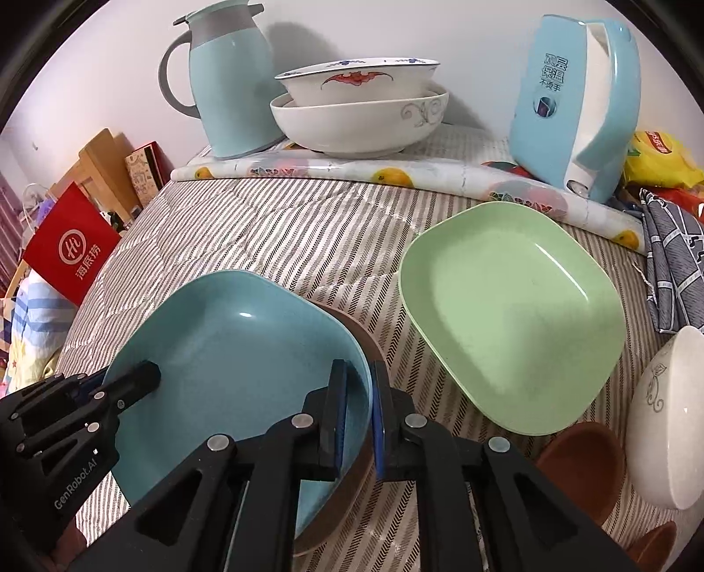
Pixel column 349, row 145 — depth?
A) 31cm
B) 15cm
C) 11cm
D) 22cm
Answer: D) 22cm
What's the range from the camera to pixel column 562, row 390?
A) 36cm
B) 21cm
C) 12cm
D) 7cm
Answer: C) 12cm
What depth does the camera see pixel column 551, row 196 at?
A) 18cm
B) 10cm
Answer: A) 18cm
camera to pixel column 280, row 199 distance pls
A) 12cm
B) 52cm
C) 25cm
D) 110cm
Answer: C) 25cm
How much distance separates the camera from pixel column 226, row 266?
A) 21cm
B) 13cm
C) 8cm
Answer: A) 21cm
